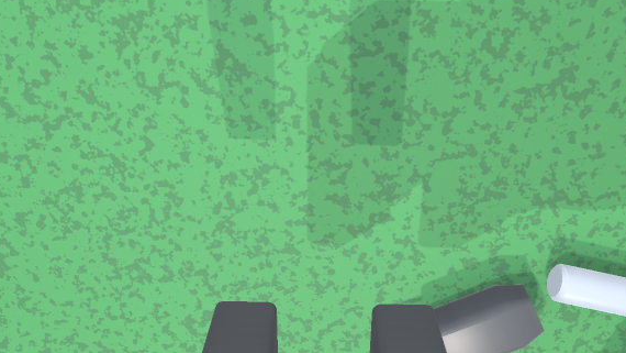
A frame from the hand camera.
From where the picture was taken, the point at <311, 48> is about 4.8 in away.
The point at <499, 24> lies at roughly 4.6 in from the camera.
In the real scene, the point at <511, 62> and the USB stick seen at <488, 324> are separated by 2.4 in, point to point.
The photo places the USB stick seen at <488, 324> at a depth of 5.2 in.
